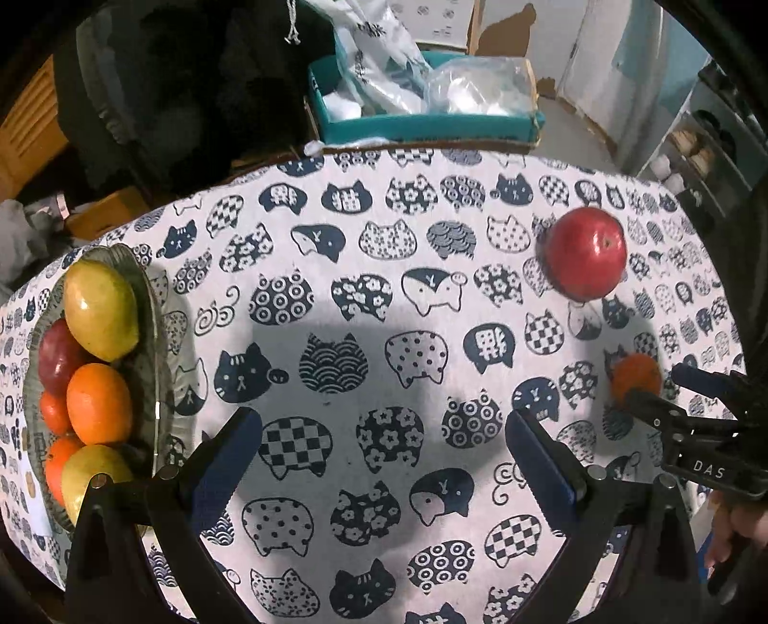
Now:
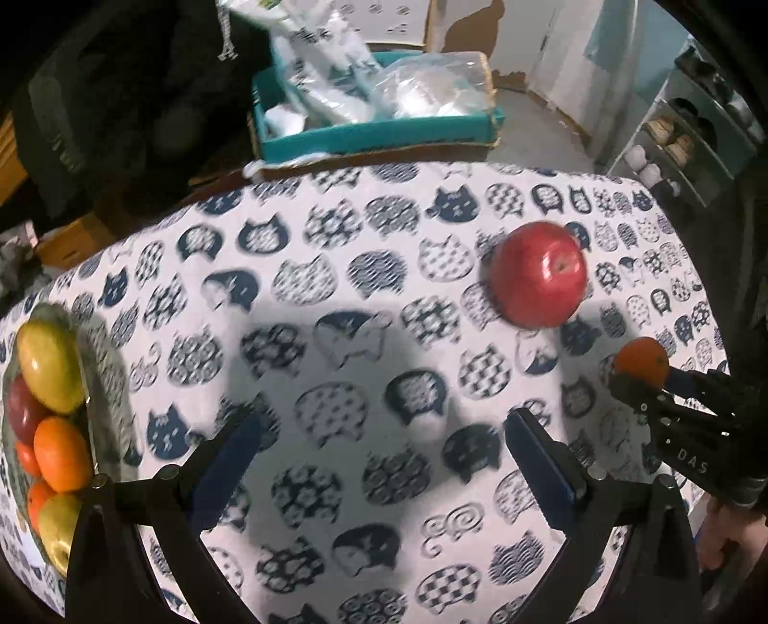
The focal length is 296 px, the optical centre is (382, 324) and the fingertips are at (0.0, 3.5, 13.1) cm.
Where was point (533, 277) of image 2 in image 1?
[584, 250]
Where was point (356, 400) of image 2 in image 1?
[439, 346]
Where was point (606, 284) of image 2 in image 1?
[638, 272]
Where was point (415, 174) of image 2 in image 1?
[480, 160]
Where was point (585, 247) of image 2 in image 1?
[623, 234]
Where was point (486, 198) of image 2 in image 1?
[539, 186]
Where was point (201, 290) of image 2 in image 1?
[289, 238]
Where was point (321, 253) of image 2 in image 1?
[402, 218]
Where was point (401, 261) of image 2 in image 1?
[471, 232]
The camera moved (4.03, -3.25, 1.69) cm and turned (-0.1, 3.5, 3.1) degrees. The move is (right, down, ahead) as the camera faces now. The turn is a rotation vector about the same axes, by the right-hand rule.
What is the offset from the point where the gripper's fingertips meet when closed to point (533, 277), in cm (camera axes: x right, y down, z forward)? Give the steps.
Same point in image 1: (584, 250)
Lens distortion: too large to triangulate
Depth by eye ≈ 16.1 cm
Right of the camera ≈ 9.2 cm
Down from the camera ≈ -2.8 cm
Offset = (right, down, depth) − fingertips = (9.2, -2.8, 16.1) − (0.0, 3.5, 13.1) = (9.2, -6.3, 3.0) cm
Between the fingers? no
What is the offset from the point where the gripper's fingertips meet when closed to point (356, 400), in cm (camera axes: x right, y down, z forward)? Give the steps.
Same point in image 1: (439, 346)
Lens distortion: small
With the camera's turn undone = (439, 346) rotated by (0.1, -3.5, -3.1) degrees = (422, 343)
Disparity in x = 422 − 356 = 66 px
Pixels from centre = 422 − 382 = 40 px
Depth = (focal length × move right − pixels from centre × move ahead) / disparity = (296 × 4.03 − 40 × 1.69) / 66 = (1192.88 − 67.6) / 66 = 1125.28 / 66 = 17.0 cm
Right of the camera = (x − centre x) × depth / focal length = (356 − 382) × 17.0 / 296 = -1.5 cm
Down from the camera = (y − centre y) × depth / focal length = (400 − 324) × 17.0 / 296 = 4.4 cm
Offset = (right, down, depth) − fingertips = (-1.5, 4.4, 17.0) − (0.0, 3.5, 13.1) = (-1.5, 0.9, 3.9) cm
Between the fingers? no
